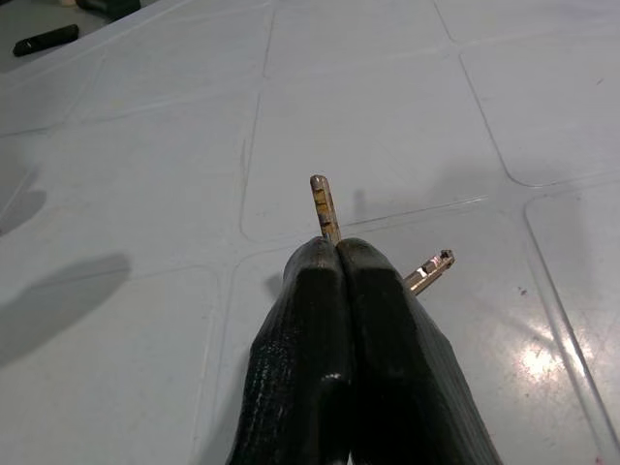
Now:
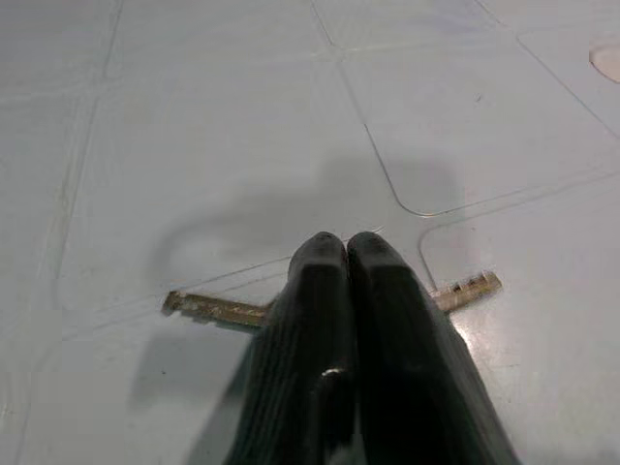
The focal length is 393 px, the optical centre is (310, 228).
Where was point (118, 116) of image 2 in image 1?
[275, 106]
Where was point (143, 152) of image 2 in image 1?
[295, 133]
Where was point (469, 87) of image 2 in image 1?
[591, 73]
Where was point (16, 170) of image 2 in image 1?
[209, 145]
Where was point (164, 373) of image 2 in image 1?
hidden
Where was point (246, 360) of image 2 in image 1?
hidden
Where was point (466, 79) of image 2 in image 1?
[589, 65]
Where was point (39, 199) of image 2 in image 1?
[224, 165]
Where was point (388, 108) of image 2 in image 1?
[504, 95]
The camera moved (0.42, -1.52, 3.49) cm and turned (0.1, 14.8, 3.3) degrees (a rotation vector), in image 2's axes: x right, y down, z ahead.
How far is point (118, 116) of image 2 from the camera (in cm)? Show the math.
Same point in image 1: (275, 106)
Lens distortion: small
With the camera's turn undone = (275, 106) rotated by (-0.1, -14.8, -3.3) degrees = (160, 105)
Disparity in x = 160 - 118 = 42 px
Pixels from centre = 160 - 310 = -150 px
Depth = (focal length * move right - pixels from centre * move ahead) / disparity = (393 * 0.42 - (-150) * 3.49) / 42 = (165.06 - (-523.5)) / 42 = 688.56 / 42 = 16.4 cm
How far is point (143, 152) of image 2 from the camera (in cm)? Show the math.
Same point in image 1: (295, 133)
Lens distortion: small
With the camera's turn undone = (295, 133) rotated by (-0.1, -14.8, -3.3) degrees = (184, 133)
Disparity in x = 184 - 143 = 41 px
Pixels from centre = 184 - 310 = -126 px
Depth = (focal length * move right - pixels from centre * move ahead) / disparity = (393 * 0.42 - (-126) * 3.49) / 41 = (165.06 - (-439.74)) / 41 = 604.8 / 41 = 14.8 cm
